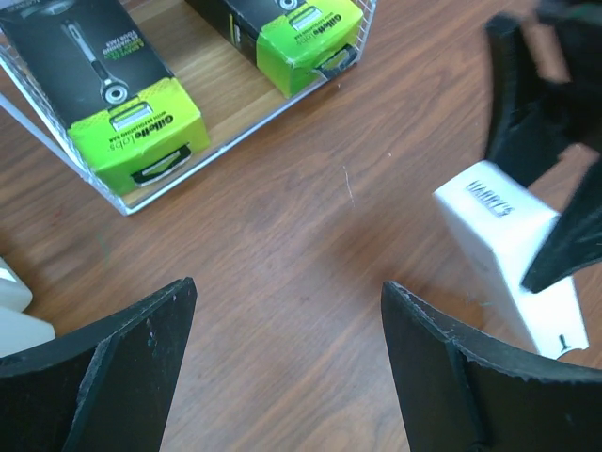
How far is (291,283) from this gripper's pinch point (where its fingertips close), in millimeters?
192

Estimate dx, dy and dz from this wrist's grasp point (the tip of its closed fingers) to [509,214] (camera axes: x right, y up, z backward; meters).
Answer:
(0.110, 0.032, -0.035)

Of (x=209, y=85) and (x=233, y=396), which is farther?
(x=209, y=85)

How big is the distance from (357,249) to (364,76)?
7.88 inches

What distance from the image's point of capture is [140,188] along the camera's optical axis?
324mm

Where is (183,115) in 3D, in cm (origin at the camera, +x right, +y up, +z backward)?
(-10.2, 9.4, -30.3)

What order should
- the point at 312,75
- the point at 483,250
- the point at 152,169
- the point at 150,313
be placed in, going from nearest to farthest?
the point at 150,313 < the point at 483,250 < the point at 152,169 < the point at 312,75

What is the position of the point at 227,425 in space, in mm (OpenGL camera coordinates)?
(-66, -161, -300)

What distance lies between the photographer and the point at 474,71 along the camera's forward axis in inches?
16.95

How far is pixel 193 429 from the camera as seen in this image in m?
0.30

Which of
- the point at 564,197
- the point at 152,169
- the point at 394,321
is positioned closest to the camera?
the point at 394,321

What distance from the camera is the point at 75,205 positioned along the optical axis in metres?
0.34

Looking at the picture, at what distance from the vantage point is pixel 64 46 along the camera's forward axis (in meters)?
0.31

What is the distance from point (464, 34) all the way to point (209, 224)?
15.06 inches

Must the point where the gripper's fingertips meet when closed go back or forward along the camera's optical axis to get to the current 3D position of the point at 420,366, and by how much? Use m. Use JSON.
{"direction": "back", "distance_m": 0.050}

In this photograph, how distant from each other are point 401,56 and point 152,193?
0.32m

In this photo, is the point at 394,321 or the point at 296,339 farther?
the point at 296,339

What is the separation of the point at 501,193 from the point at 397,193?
18.4 cm

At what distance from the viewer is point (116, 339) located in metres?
0.09

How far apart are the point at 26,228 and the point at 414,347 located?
364mm

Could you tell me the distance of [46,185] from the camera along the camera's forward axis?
0.34 m

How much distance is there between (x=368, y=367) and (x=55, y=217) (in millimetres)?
315

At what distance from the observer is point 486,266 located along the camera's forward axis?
20.4 cm

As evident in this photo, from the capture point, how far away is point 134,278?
326mm

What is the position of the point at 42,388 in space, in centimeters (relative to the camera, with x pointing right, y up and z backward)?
(-4.5, -2.7, -6.2)

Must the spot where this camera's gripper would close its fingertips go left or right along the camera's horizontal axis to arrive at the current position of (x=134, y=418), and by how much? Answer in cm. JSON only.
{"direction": "left", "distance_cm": 3.7}

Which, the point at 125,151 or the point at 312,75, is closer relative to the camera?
the point at 125,151
